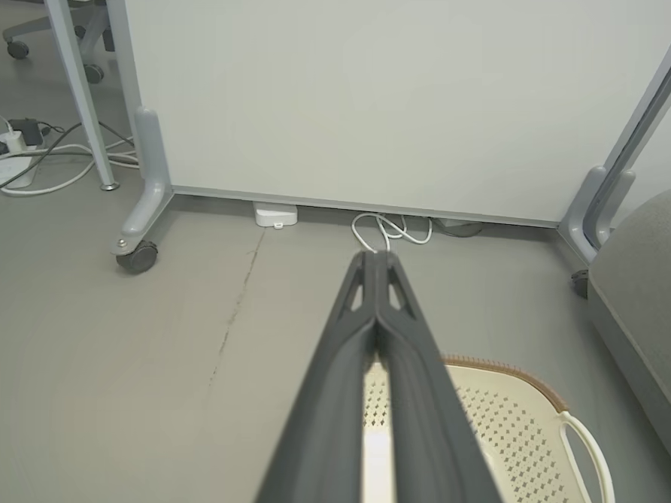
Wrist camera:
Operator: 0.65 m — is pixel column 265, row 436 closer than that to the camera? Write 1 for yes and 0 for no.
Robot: 1
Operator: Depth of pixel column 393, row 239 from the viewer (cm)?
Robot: 86.6 cm.
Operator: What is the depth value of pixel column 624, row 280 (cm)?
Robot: 54.9 cm.
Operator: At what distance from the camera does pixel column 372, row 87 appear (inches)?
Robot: 26.1 in.
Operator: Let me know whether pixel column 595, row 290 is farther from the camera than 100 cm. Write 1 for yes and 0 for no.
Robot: 0
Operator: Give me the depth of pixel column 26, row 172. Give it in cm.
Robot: 91.7 cm.
